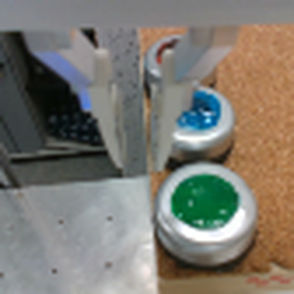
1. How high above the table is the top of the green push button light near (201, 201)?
Its top is 4.2 cm up.
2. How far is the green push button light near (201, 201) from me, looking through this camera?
Depth: 23.5 cm.
